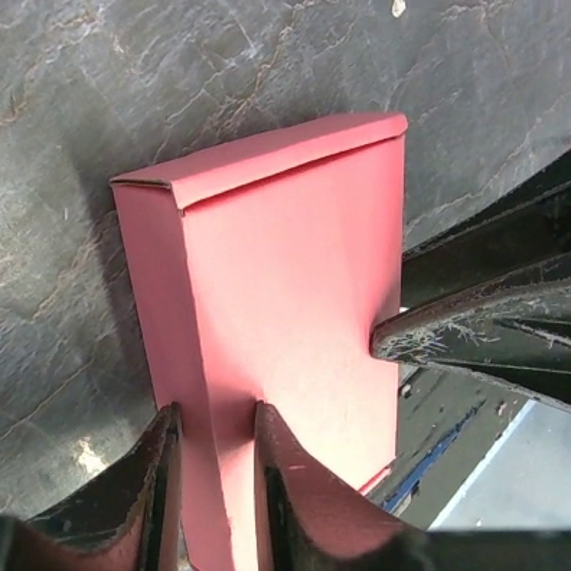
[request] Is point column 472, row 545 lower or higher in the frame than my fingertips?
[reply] Point column 472, row 545 is lower in the frame.
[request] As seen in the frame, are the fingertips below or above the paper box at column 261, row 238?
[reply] In the frame, the fingertips are below the paper box at column 261, row 238.
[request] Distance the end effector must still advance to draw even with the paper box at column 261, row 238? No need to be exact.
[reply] 2 centimeters along the approach axis.
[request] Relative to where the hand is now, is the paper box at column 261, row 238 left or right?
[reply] The paper box at column 261, row 238? right.
